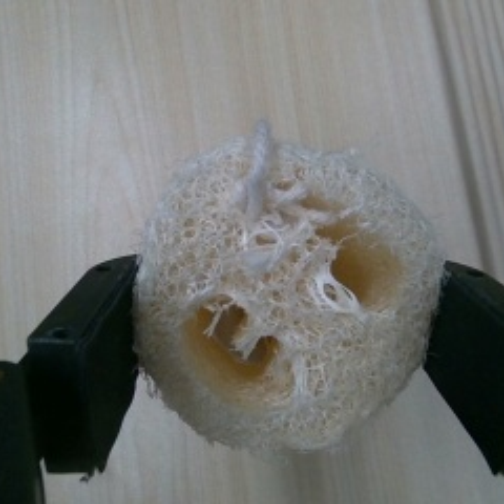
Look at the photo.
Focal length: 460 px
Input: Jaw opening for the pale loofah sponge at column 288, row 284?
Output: 48 mm
